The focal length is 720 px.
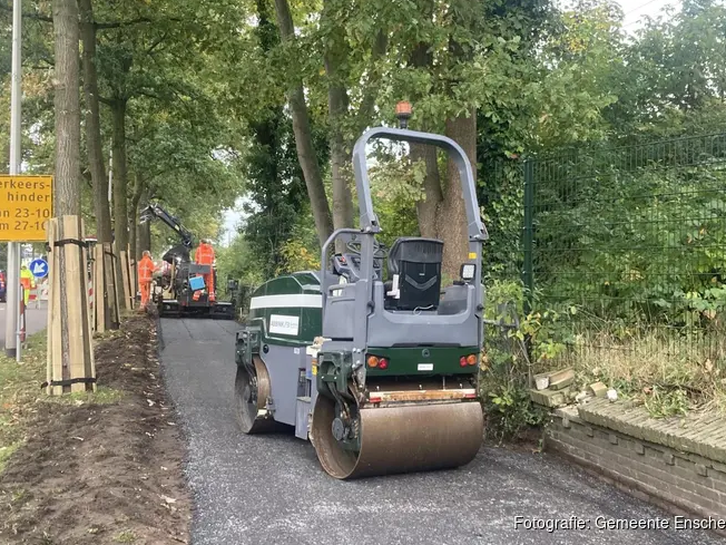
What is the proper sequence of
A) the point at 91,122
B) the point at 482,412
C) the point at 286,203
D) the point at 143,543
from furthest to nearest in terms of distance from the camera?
the point at 286,203, the point at 91,122, the point at 482,412, the point at 143,543

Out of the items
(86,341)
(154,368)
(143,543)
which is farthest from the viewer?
(154,368)

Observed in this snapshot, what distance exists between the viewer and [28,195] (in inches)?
447

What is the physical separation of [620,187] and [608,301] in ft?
3.78

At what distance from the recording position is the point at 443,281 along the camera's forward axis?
826 centimetres

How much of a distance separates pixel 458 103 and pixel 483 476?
4.23m

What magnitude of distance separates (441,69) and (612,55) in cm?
599

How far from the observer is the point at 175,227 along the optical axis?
2503 centimetres

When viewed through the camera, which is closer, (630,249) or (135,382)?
(630,249)

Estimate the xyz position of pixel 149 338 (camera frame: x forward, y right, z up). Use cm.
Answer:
(1521, -453, -139)

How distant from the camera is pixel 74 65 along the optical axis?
32.3ft

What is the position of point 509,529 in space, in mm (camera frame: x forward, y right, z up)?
(4682, 944, -1660)

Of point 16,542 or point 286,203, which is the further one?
point 286,203

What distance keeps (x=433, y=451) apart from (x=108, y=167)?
32282mm

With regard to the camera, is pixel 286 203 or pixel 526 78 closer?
pixel 526 78

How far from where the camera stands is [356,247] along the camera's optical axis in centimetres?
705

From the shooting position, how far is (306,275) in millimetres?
6942

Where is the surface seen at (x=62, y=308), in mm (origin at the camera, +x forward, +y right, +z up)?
(8446, -3548, -421)

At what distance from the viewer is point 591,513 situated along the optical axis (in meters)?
5.03

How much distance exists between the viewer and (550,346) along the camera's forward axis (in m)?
6.96

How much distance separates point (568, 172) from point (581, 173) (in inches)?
7.3

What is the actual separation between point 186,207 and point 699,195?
1328 inches

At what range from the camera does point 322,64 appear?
461 inches
